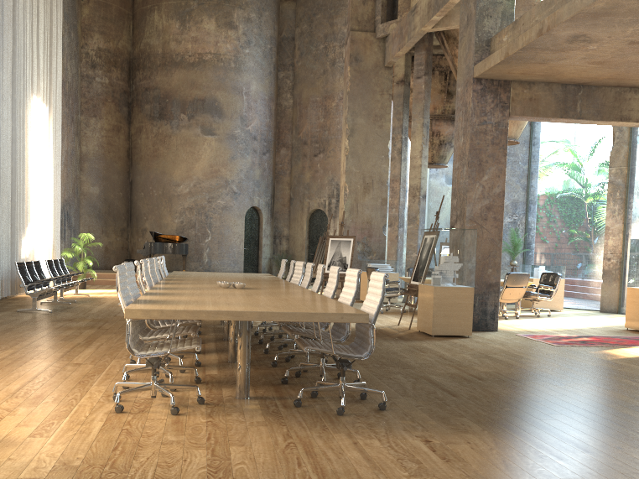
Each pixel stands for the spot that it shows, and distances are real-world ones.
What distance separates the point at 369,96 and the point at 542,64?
8073mm

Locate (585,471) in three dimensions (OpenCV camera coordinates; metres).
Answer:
(1.47, 1.28, 4.00)

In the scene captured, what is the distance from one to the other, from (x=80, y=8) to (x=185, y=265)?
8.73 metres

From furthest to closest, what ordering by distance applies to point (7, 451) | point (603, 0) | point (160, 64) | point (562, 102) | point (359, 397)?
1. point (160, 64)
2. point (562, 102)
3. point (603, 0)
4. point (359, 397)
5. point (7, 451)

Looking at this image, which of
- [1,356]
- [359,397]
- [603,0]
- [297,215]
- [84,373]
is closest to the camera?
[359,397]

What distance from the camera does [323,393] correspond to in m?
5.96

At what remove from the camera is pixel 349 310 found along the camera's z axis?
5.08m

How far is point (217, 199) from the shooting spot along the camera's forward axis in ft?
79.5

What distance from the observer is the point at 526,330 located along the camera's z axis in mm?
11954

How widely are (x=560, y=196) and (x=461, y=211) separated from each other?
86.7ft

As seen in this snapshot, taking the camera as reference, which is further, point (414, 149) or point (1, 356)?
point (414, 149)

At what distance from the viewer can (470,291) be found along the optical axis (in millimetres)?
10517

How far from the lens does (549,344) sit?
10058 mm

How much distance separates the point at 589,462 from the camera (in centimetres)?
419

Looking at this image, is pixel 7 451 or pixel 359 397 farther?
pixel 359 397

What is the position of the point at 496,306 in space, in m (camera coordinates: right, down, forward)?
(2.76, 1.06, 11.54)

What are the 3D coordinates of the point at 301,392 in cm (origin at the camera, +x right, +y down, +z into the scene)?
(-13, 114, 542)

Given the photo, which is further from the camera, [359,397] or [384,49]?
[384,49]

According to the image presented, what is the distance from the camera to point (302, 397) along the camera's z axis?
5.42 m

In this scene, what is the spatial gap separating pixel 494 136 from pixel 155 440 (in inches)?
338

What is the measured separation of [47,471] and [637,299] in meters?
11.0

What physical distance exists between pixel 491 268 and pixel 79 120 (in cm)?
1634

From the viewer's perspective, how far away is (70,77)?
21.9 meters
